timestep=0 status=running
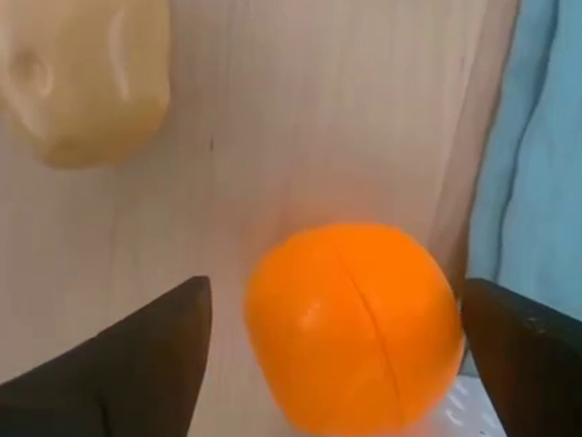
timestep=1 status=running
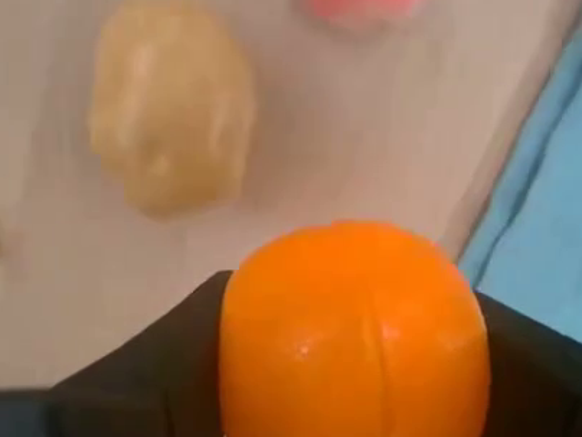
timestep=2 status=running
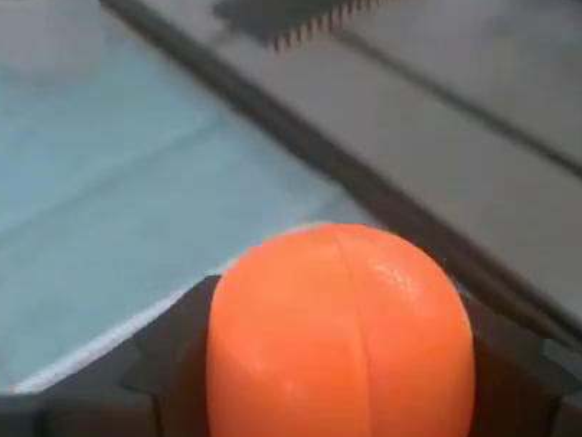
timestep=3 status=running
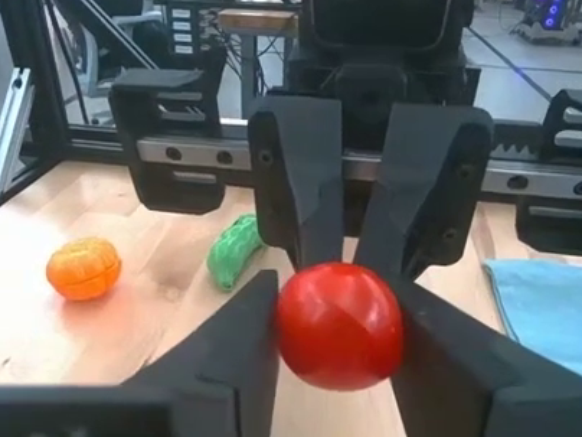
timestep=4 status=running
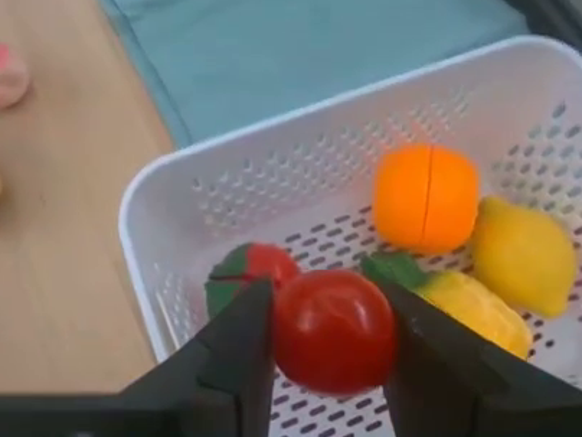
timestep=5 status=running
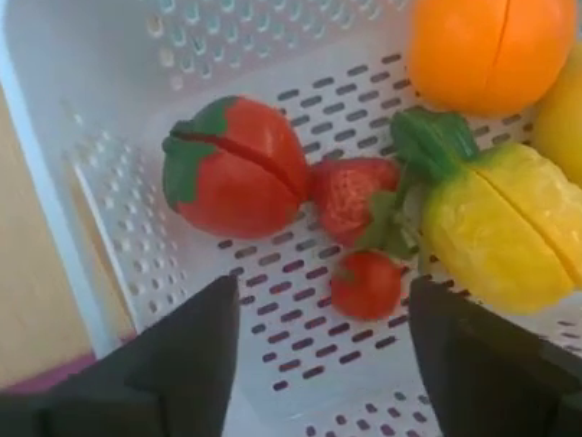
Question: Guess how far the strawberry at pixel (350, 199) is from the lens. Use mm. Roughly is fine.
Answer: 148

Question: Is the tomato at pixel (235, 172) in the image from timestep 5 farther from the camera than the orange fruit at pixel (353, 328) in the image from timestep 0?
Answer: yes

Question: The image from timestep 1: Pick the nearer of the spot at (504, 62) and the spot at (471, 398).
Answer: spot at (471, 398)

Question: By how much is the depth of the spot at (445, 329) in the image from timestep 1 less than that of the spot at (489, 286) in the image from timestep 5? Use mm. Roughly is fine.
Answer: 76

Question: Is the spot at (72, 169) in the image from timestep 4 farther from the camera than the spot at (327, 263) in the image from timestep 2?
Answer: yes

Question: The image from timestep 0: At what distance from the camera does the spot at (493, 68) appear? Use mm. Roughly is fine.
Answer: 133

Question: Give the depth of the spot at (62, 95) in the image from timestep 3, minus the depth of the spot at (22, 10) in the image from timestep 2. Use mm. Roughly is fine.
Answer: 193

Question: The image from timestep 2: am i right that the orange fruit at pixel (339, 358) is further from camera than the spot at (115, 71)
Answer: no

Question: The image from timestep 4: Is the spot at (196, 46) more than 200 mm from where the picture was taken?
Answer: yes

